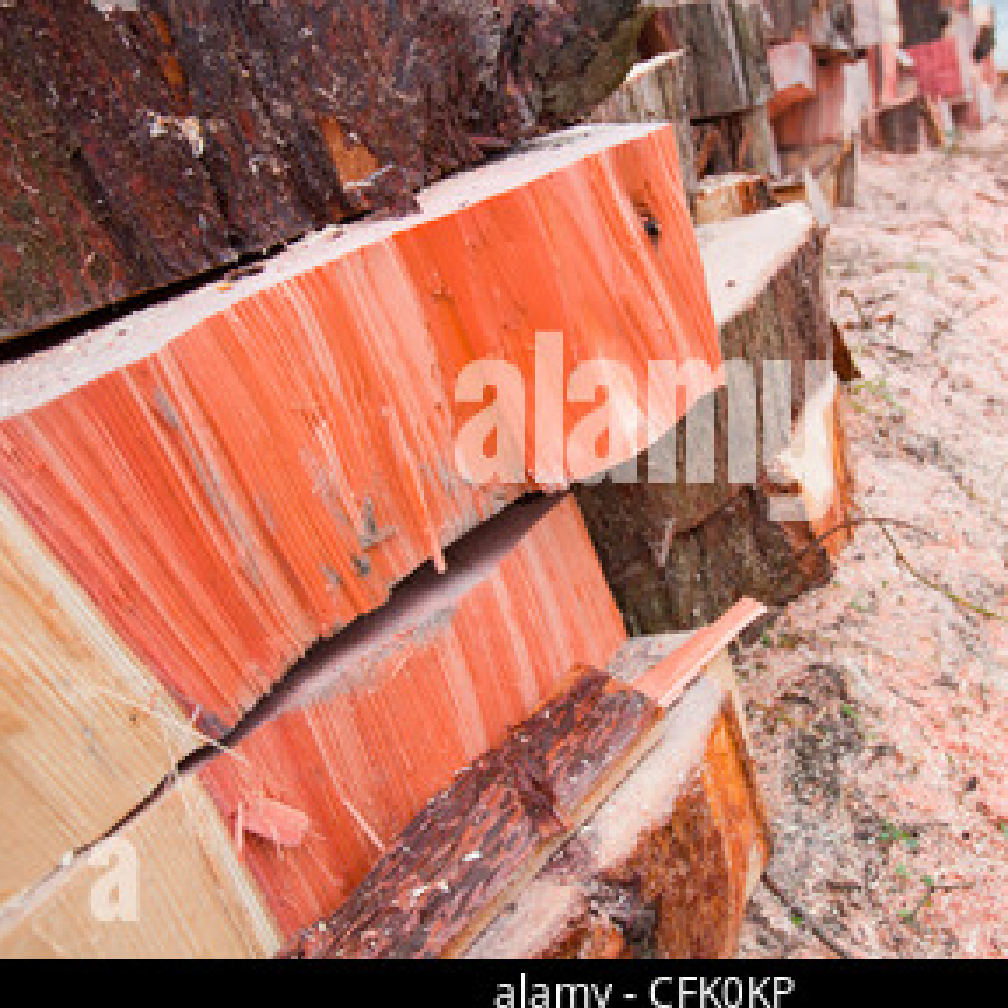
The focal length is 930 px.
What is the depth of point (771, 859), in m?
0.578
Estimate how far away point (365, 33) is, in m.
0.516
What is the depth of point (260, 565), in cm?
40.7
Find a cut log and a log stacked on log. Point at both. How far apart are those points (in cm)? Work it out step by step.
Cut log: at (348, 750), depth ≈ 44.1 cm
Log stacked on log: at (596, 792), depth ≈ 47.7 cm
Offset across the image ≈ 12.0 cm
Depth offset = 47.7 - 44.1 = 3.6 cm
Distance = √(offset across the image² + depth offset²) = √(12.0² + 3.6²) = 12.5 cm
